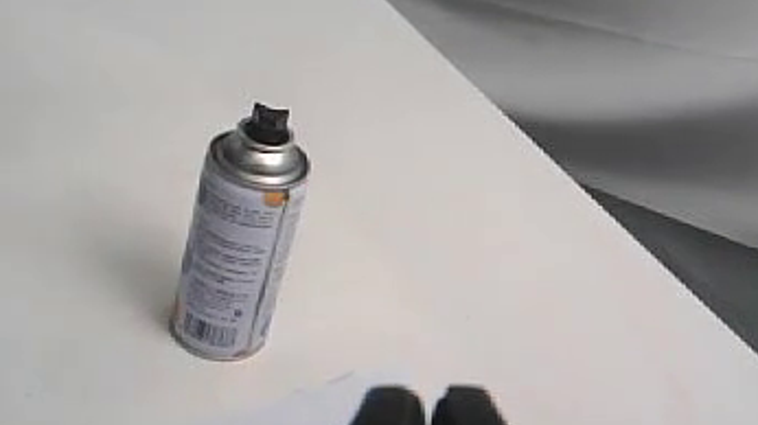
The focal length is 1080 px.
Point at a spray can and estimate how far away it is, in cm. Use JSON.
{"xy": [250, 196], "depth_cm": 57.1}
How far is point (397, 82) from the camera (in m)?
0.989
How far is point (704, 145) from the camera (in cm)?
111.8
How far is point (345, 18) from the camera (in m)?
1.062
